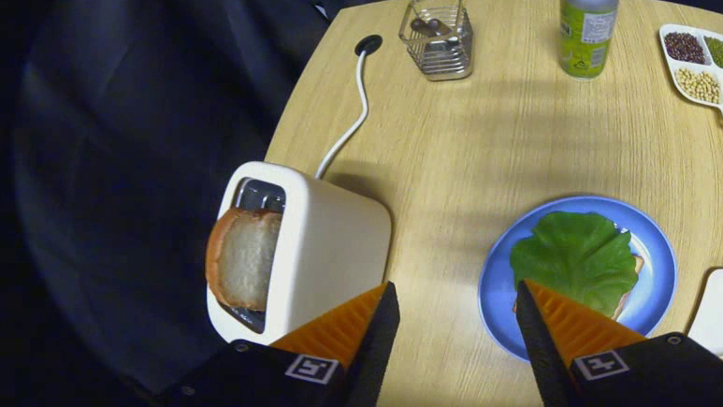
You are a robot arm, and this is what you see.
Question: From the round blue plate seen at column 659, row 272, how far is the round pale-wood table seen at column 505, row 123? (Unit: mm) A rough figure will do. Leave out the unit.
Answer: 269

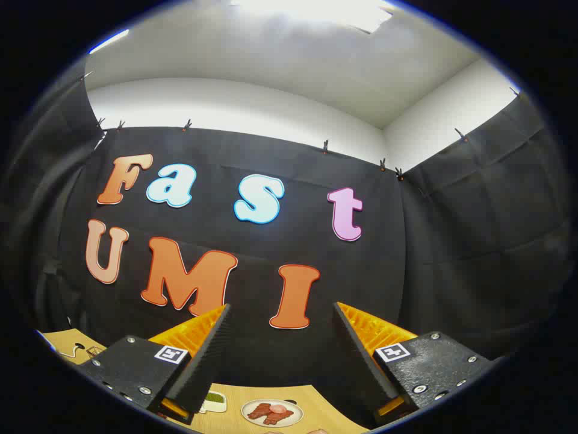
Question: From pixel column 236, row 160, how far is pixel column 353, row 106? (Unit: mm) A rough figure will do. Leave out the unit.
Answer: 1775

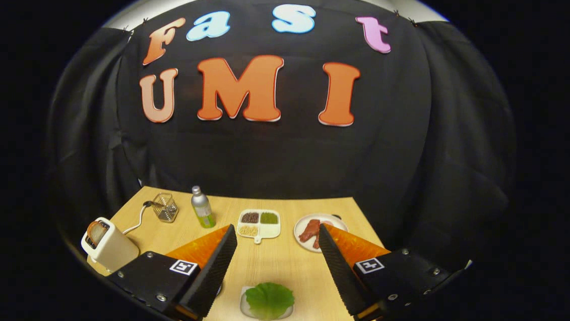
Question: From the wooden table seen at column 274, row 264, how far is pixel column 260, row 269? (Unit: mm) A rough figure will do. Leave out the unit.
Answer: 46

